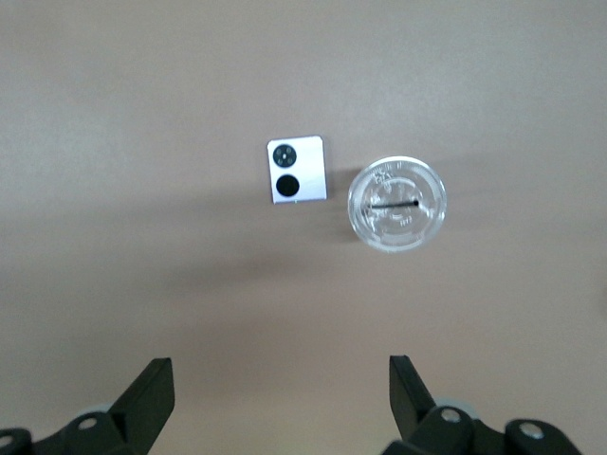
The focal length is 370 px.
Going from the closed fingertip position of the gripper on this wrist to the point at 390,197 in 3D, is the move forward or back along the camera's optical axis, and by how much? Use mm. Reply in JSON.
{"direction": "forward", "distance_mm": 211}

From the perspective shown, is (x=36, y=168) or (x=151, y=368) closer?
(x=151, y=368)

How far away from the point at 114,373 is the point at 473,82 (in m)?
0.700

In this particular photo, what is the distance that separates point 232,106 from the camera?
1.629 feet

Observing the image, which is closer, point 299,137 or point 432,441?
point 432,441

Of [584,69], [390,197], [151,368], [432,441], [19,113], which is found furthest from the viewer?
[19,113]

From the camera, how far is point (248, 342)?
1.889ft

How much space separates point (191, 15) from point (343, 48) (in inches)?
8.02

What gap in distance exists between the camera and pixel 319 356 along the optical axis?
1.880 feet

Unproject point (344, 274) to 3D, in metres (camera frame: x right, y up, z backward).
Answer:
(0.057, -0.067, -0.540)

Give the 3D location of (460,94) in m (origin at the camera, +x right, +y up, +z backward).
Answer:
(0.201, 0.175, -0.474)

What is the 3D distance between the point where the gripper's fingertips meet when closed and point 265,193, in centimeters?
37.7

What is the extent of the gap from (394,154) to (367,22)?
17.0 centimetres

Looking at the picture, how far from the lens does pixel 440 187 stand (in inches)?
14.59

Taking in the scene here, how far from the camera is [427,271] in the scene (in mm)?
531

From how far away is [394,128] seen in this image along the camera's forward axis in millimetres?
489

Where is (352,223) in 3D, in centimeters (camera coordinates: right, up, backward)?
(4.8, 0.6, -38.0)

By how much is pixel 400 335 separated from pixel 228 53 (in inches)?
18.49

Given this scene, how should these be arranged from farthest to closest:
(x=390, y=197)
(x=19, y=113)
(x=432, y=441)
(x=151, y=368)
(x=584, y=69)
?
(x=19, y=113)
(x=584, y=69)
(x=390, y=197)
(x=151, y=368)
(x=432, y=441)

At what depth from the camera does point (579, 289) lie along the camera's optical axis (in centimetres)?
52.2

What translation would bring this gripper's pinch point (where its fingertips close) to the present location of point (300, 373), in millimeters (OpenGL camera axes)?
(2, -171, -419)

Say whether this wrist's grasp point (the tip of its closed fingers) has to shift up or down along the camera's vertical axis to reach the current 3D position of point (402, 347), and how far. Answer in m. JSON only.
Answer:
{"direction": "down", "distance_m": 0.122}

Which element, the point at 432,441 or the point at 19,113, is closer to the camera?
the point at 432,441

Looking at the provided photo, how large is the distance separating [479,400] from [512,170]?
359 millimetres

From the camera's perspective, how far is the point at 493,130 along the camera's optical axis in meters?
0.481

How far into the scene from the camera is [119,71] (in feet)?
1.627

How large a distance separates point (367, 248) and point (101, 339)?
45.3cm
